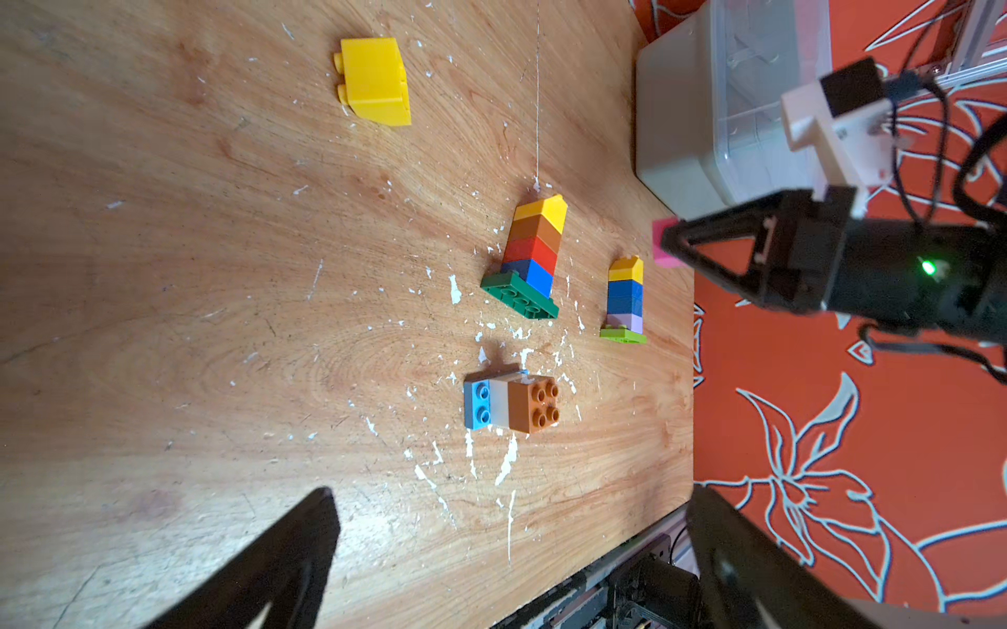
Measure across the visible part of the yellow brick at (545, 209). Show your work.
Physical size ≈ 3.6 cm
Edges: (526, 204), (565, 216)
Size in the image = sqrt((565 - 526)^2 + (216 - 204)^2) = 41 px
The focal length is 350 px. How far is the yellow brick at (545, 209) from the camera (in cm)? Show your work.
Depth = focal length * physical size / size in the image = 350 * 3.6 / 41 = 30.7 cm
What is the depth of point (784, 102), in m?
0.23
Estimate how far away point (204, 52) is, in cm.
15.5
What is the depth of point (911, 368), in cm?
55.5
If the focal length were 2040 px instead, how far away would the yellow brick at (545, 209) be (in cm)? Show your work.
Depth = focal length * physical size / size in the image = 2040 * 3.6 / 41 = 179.1 cm
